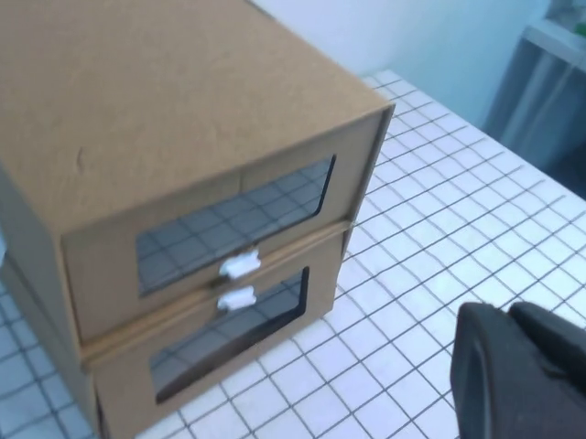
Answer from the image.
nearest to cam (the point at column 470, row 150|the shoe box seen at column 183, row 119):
the shoe box seen at column 183, row 119
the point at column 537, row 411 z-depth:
7.8 cm
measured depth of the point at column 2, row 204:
37.4 cm
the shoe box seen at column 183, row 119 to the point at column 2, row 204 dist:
13.3 cm
